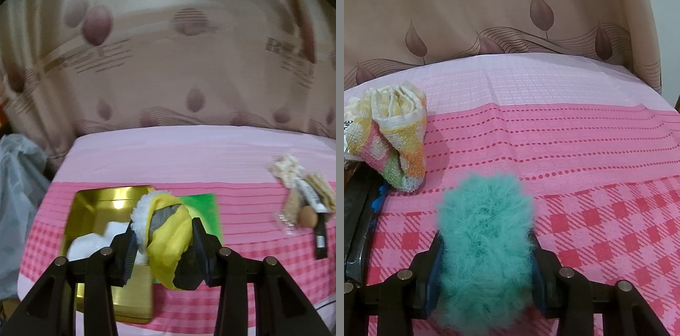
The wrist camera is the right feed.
Q1. Identify whichever of the fluffy teal ball at (484, 250) and the pink checked tablecloth at (616, 207) lies farther from the camera.
A1. the pink checked tablecloth

Q2. Of the two, the surface at (579, 170) and the black flat package at (345, 239), which one is farther back?
A2. the surface at (579, 170)

Q3. Compare the depth of the folded pastel towel at (394, 134) and the surface at (560, 290). Which is farther?
A3. the folded pastel towel at (394, 134)

Q4. Please identify which of the surface at (569, 269) and the surface at (413, 226) is nearest the camera.
A4. the surface at (569, 269)

